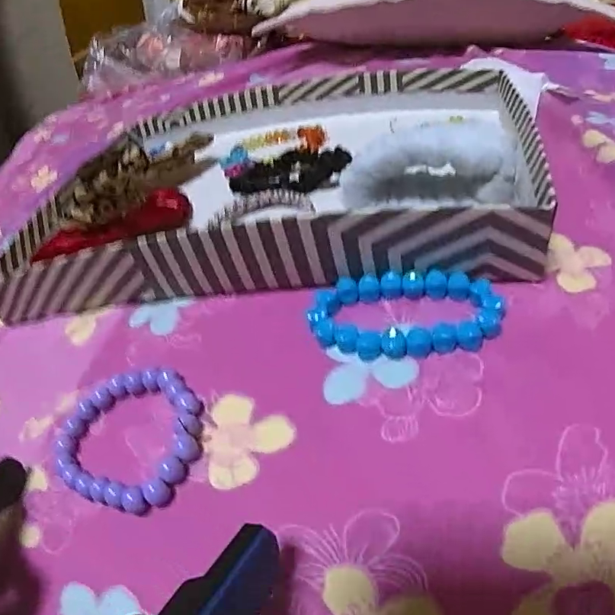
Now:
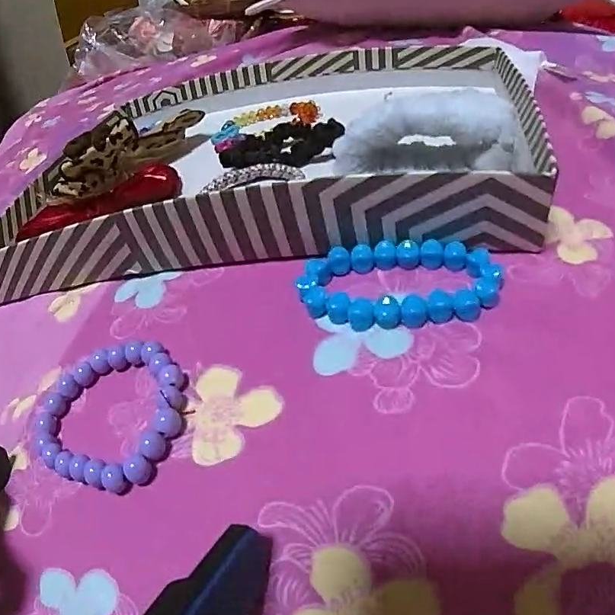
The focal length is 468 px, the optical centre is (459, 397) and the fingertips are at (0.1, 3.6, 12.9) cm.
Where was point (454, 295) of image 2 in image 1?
[457, 326]
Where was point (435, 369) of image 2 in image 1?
[439, 399]
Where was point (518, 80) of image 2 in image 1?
[520, 105]
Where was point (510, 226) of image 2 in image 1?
[511, 257]
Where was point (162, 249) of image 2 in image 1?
[175, 277]
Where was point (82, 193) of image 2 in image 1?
[95, 218]
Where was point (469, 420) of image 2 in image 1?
[471, 447]
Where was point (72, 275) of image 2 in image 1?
[87, 298]
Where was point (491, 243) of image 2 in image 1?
[493, 273]
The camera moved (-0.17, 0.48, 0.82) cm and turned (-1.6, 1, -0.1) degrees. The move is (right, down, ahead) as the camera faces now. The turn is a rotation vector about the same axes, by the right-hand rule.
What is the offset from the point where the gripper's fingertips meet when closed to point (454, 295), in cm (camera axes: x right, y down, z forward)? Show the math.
Match in image 1: (457, 326)
Lens distortion: small
With the camera's turn undone = (457, 326) rotated by (1.6, -1, 0.1) degrees = (449, 313)
Shift in y = 313 - 295 = 18 px
Pixels from centre = 313 - 397 = -84 px
Depth = (focal length × move down - pixels from centre × move ahead) / shift = (468 × 0.48 - (-84) × 0.82) / 18 = (224.64 - (-68.88)) / 18 = 293.52 / 18 = 16.3 cm
Right of the camera = (x - centre x) × depth / focal length = (454 - 459) × 16.3 / 468 = -0.2 cm
Down from the camera = (y - centre y) × depth / focal length = (295 - 397) × 16.3 / 468 = -3.6 cm
From the fingertips = (right, down, depth) - fingertips = (-0.2, -3.6, 16.3) - (0.1, 3.6, 12.9) = (-0.3, -7.2, 3.4) cm
Is that point where the fingertips would close? no
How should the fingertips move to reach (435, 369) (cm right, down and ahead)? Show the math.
Match in image 1: (439, 399)
Lens distortion: small
With the camera's turn undone = (439, 399) rotated by (1.6, -1, 0.1) degrees = (431, 386)
Shift in y = 386 - 369 = 17 px
Pixels from centre = 386 - 397 = -11 px
Depth = (focal length × move down - pixels from centre × move ahead) / shift = (468 × 0.48 - (-11) × 0.82) / 17 = (224.64 - (-9.02)) / 17 = 233.66 / 17 = 13.7 cm
Right of the camera = (x - centre x) × depth / focal length = (435 - 459) × 13.7 / 468 = -0.7 cm
Down from the camera = (y - centre y) × depth / focal length = (369 - 397) × 13.7 / 468 = -0.8 cm
From the fingertips = (right, down, depth) - fingertips = (-0.7, -0.8, 13.7) - (0.1, 3.6, 12.9) = (-0.8, -4.4, 0.8) cm
Is that point where the fingertips would close? no
